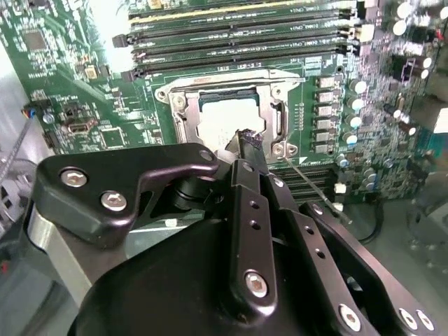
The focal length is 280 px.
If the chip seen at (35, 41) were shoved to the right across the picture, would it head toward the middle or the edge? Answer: the middle
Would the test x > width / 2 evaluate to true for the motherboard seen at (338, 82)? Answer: yes
